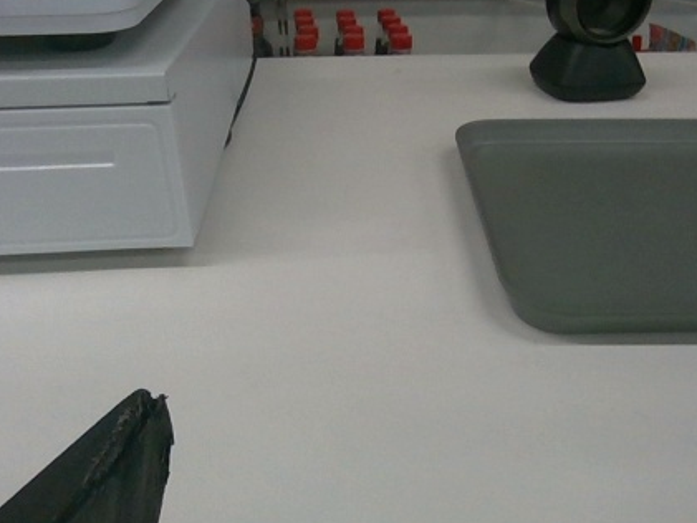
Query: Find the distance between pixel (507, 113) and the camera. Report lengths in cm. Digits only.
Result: 60.7
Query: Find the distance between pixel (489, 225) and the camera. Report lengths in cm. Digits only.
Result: 40.1
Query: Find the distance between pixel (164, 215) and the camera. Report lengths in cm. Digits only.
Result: 36.3
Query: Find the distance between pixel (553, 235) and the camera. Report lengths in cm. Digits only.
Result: 40.3
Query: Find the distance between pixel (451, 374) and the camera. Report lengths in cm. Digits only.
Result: 30.3
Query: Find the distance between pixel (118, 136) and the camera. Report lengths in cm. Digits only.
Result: 33.9
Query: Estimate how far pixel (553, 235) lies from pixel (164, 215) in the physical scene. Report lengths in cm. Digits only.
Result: 22.7
